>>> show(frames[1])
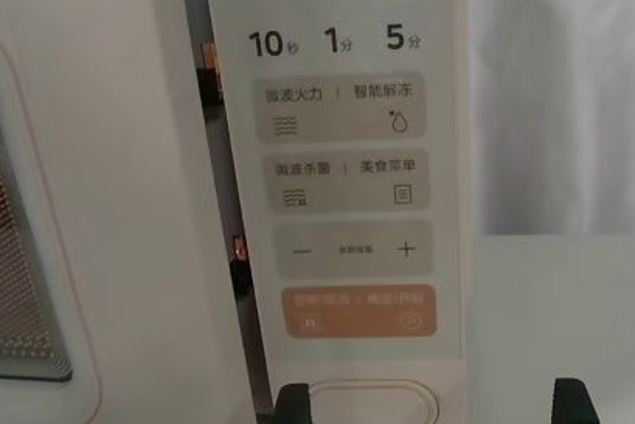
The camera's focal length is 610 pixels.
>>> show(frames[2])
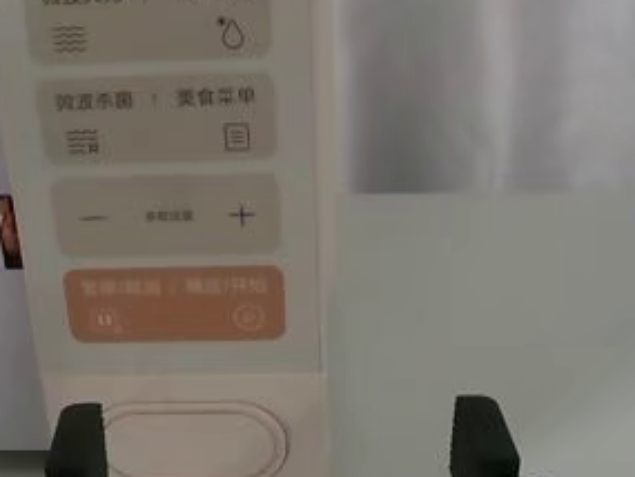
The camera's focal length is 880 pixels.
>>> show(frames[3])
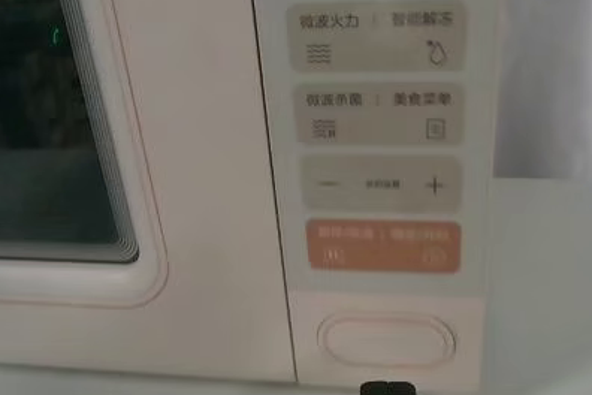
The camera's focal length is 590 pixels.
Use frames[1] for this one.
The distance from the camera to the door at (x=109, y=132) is 16.2cm.
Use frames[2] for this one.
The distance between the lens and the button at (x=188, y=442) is 25.3cm.
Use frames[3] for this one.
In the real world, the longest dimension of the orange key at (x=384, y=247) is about 5.8cm.
